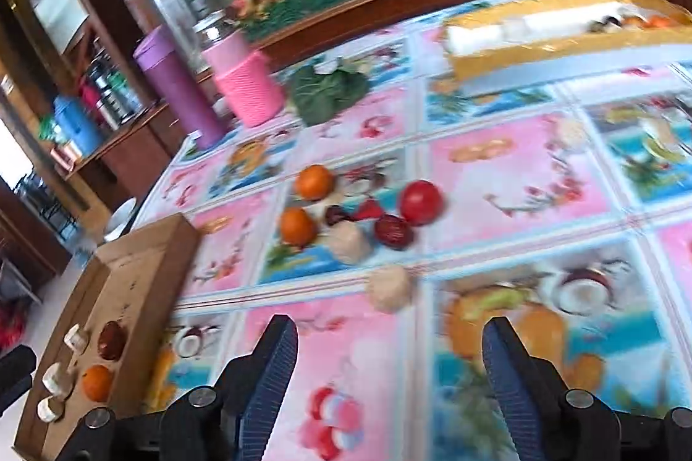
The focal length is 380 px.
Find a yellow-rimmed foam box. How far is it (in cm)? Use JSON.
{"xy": [511, 32], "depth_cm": 42.5}
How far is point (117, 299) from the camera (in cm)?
36.2
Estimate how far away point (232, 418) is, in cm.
6.8
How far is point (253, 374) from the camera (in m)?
0.084
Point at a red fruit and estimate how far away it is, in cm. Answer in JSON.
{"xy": [419, 202], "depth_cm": 25.7}
